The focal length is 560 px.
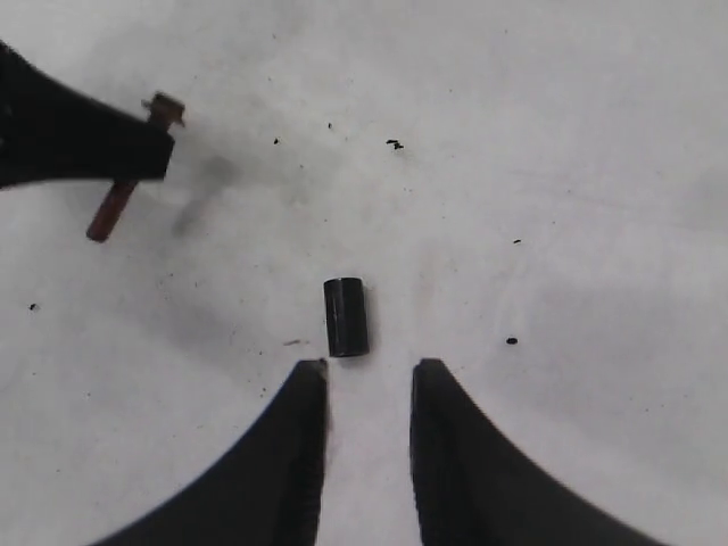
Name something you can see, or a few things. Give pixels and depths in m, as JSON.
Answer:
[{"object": "sleeve", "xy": [345, 319], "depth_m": 0.247}]

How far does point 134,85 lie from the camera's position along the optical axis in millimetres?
314

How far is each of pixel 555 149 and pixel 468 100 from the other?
0.049 m

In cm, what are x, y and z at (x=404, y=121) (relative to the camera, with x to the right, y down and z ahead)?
(1.8, -6.3, 27.9)

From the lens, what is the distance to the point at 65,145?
7.28 inches

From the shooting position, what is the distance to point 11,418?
280 mm

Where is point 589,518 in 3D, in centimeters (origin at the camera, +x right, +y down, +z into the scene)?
(2.5, 3.1, 6.5)

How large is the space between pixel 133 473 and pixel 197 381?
1.98 inches

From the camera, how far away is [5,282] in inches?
11.79

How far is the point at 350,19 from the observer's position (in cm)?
29.8

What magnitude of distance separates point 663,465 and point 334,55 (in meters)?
0.242

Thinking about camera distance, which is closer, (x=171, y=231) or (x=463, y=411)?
(x=463, y=411)

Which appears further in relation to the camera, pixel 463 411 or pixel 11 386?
pixel 11 386

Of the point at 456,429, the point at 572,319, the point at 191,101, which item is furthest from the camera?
the point at 191,101

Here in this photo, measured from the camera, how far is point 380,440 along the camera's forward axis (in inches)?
9.65

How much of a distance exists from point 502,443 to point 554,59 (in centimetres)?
23.4

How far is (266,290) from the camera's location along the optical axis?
27.1cm

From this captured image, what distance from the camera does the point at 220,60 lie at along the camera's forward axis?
308 millimetres
